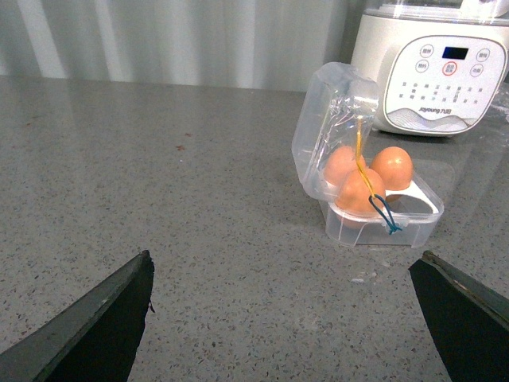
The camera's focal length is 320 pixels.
Quick one: lateral offset from the jaws to the smooth orange-brown egg at (352, 199), in meters? Return JSON. Count left as positive.
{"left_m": -0.071}
How far does the camera sit from the smooth orange-brown egg at (352, 199), in meters? Return JSON.
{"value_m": 0.258}
